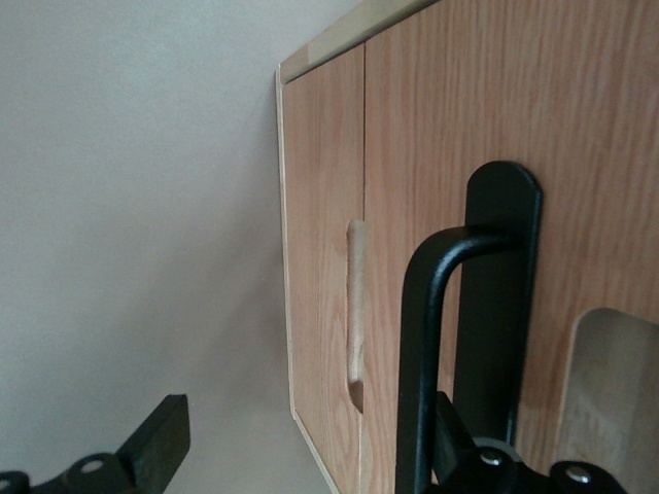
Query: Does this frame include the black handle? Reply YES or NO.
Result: YES.
